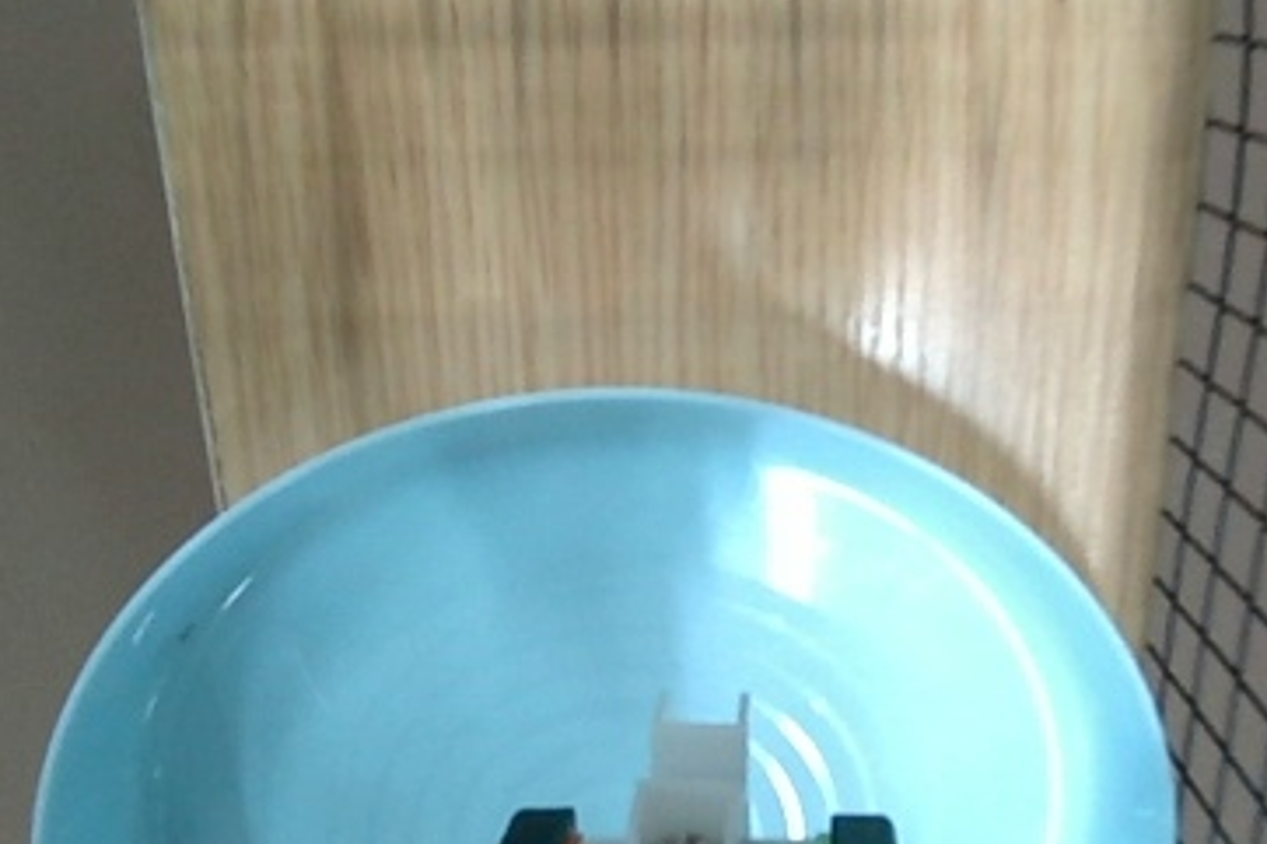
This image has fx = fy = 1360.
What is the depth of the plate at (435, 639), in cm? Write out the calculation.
Physical size ≈ 16.5 cm
Edges: (65, 711), (1157, 715)
Apparent size = sqrt((1157 - 65)^2 + (715 - 711)^2) = 1092 px
Distance = focal length * physical size / apparent size = 1360 * 16.5 / 1092 = 20.5 cm
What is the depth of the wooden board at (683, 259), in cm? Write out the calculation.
Physical size ≈ 15.0 cm
Edges: (172, 219), (1173, 298)
Apparent size = sqrt((1173 - 172)^2 + (298 - 219)^2) = 1004 px
Distance = focal length * physical size / apparent size = 1360 * 15.0 / 1004 = 20.3 cm
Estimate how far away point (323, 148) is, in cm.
19.2
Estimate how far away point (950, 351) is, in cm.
21.3
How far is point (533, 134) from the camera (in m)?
0.194
